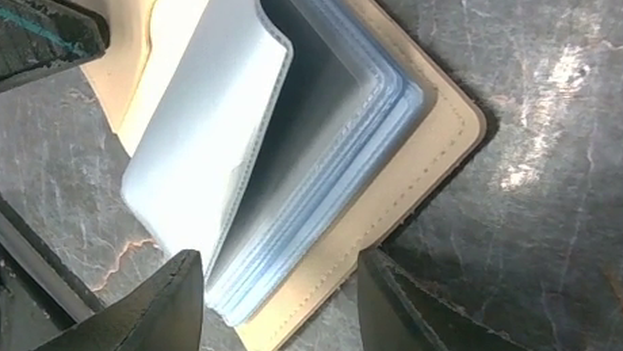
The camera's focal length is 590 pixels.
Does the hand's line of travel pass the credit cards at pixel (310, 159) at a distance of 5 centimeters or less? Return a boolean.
True
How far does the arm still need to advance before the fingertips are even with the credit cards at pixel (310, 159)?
Around 1.9 centimeters
